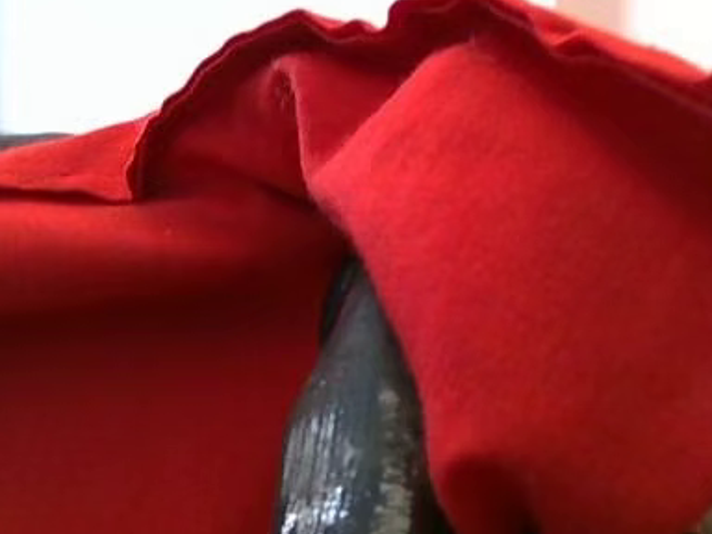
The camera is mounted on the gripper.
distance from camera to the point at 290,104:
7.9 cm
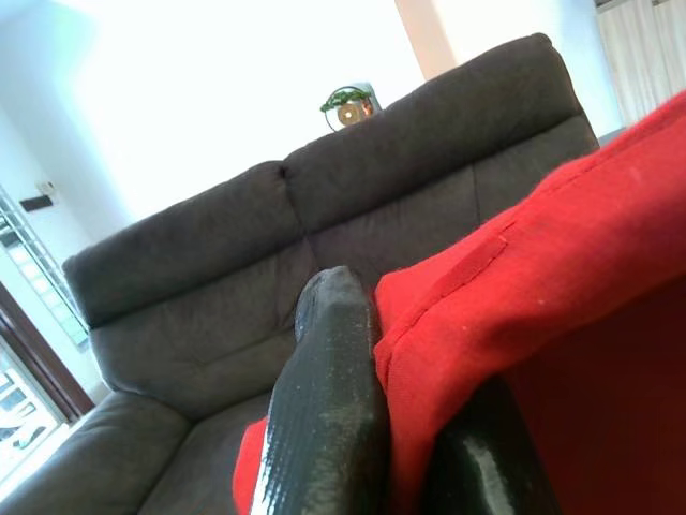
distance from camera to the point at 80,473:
87.1 cm
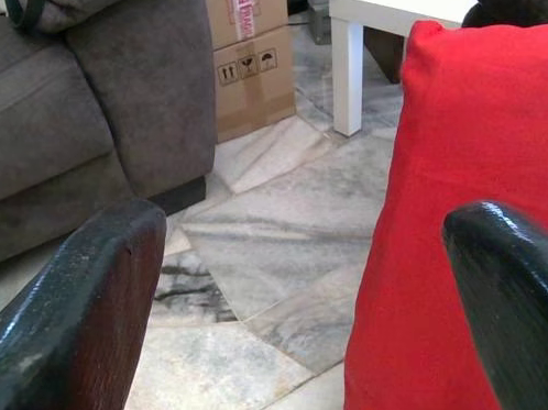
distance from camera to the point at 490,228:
8.5 cm
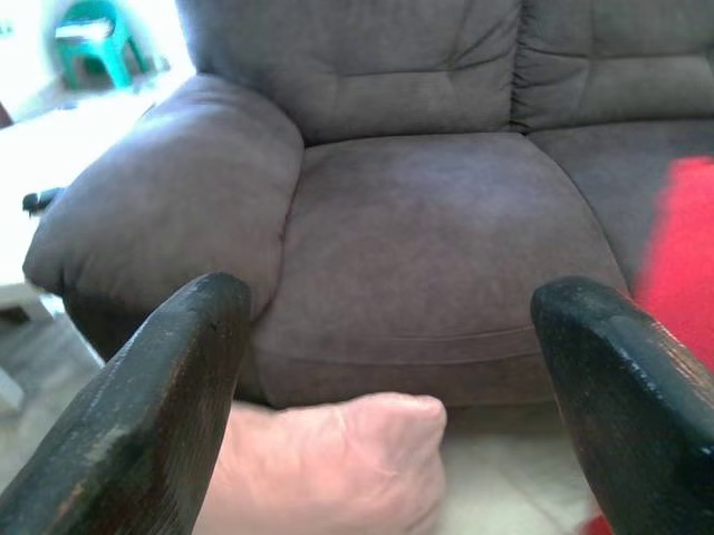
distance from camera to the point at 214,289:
8.8 cm
